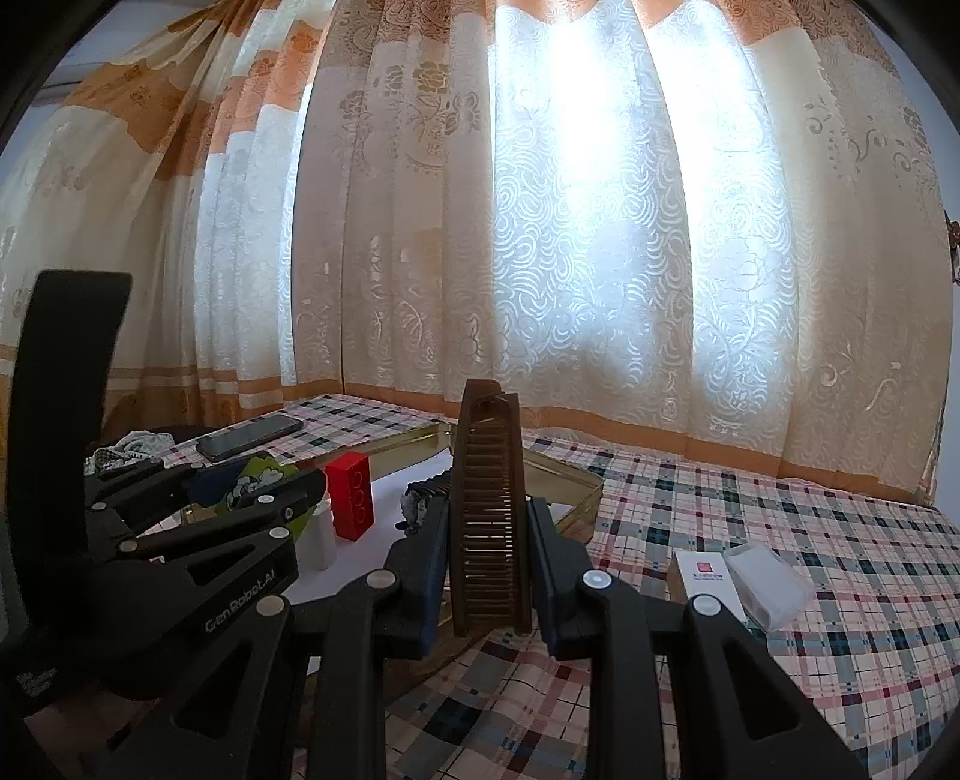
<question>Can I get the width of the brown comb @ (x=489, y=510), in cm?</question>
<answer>2.4</answer>
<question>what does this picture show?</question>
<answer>it shows a black gripper holding a comb above a table covered in a checked cloth, in front of a curtained window.</answer>
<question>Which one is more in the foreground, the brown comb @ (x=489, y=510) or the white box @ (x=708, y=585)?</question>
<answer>brown comb</answer>
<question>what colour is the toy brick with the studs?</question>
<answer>the toy brick is red.</answer>
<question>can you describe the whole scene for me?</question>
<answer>a black gripper is holding a brown comb upright over a table with a checked cloth. behind it is a shallow tray with a few things in it, including a red toy brick, and a small white box sits off to the right. patterned cream and orange curtains hang across a bright window in the background.</answer>
